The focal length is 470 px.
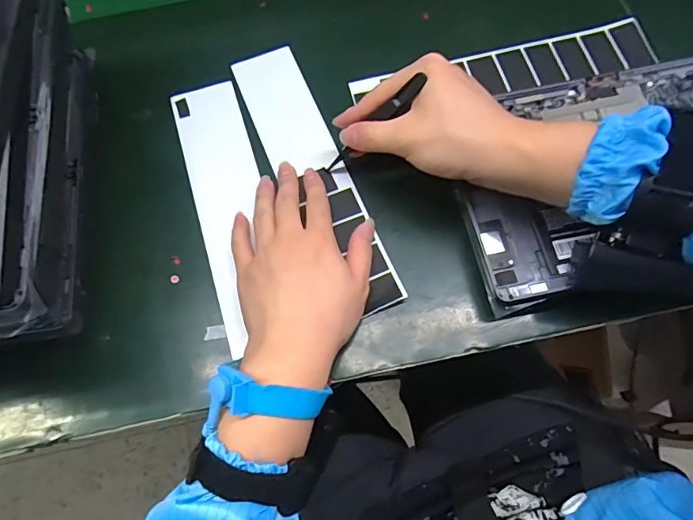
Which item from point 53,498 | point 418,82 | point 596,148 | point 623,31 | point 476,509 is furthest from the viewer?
point 53,498

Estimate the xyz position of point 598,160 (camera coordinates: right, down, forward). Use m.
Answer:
(0.145, -0.057, 0.277)

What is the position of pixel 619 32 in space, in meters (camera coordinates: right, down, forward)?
(0.245, -0.205, 0.436)

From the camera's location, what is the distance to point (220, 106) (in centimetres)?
42.4

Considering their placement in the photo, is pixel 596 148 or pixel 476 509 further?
pixel 476 509

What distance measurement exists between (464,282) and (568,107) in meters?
0.166

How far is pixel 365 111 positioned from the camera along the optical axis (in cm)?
34.5

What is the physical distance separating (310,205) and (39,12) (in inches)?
8.66

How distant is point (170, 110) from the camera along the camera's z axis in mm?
423

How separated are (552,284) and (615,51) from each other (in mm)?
246

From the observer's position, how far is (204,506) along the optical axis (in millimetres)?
259

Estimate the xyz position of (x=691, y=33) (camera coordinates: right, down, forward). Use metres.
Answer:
(0.442, -0.290, 0.625)

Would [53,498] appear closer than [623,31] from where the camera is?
No

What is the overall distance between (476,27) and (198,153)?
28.4 centimetres

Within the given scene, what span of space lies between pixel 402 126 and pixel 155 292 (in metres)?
0.220

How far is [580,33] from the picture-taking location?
1.432 feet

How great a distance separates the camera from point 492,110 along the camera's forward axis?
1.006 ft

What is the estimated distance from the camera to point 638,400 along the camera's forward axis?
91.9 centimetres

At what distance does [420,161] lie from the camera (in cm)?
31.9

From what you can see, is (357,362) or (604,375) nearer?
(357,362)

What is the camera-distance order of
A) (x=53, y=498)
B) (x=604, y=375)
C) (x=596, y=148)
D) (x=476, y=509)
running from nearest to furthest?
(x=596, y=148) → (x=476, y=509) → (x=604, y=375) → (x=53, y=498)

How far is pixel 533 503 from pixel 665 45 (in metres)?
0.627

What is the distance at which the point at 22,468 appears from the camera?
0.997 m
